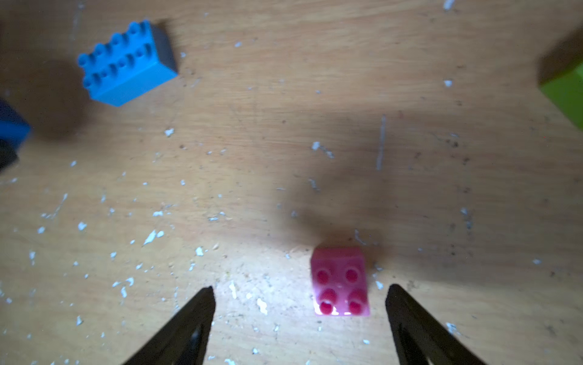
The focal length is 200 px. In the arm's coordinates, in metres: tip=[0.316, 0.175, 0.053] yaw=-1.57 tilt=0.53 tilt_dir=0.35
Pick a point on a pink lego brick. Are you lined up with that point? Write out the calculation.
Pink lego brick: pixel (339, 275)
Going straight down, the gripper lands at: (308, 262)
Offset right in the picture ≈ 0.020 m
Offset up in the picture ≈ 0.002 m
Picture right, in the arm's axes = (cos(yaw), sin(yaw)) = (cos(-1.57), sin(-1.57)) = (0.001, -1.000)
Picture up, in the arm's axes = (-sin(yaw), cos(yaw)) = (1.000, 0.001)
Move = offset right × picture right + offset up × picture up = 0.020 × (0.001, -1.000) + 0.002 × (1.000, 0.001) = (0.002, -0.020) m
Goal = tip + move = (0.316, 0.175) + (0.002, -0.020) = (0.318, 0.155) m
Length of the move = √(0.002² + (-0.020)²) = 0.02010 m
Lined up (within 0.02 m)? 0.02010 ≥ 0.02, so no
